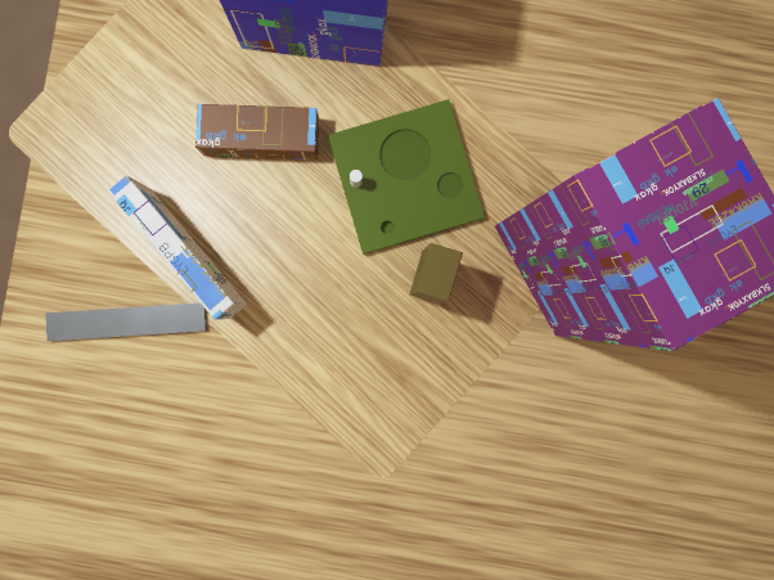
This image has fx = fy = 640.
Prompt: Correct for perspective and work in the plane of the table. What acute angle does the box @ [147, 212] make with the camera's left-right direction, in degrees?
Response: roughly 50°

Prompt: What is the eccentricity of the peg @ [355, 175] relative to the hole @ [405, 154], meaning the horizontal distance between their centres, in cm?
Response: roughly 5.5cm

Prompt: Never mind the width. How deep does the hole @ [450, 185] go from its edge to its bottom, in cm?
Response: roughly 0.4cm

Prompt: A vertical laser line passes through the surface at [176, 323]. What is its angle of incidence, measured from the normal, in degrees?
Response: roughly 0°

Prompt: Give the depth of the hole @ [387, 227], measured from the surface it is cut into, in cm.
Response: roughly 0.8cm

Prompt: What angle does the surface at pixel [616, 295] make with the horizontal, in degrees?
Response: roughly 90°

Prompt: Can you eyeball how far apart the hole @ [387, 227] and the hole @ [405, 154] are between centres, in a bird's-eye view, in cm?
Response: roughly 7.3cm

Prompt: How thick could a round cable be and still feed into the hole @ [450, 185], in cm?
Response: roughly 2.6cm

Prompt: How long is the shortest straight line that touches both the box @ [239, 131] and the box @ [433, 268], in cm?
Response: roughly 13.7cm

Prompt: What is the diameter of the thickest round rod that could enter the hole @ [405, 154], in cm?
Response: roughly 5.0cm

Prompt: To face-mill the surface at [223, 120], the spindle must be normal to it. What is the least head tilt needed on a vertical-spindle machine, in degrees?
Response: roughly 0°

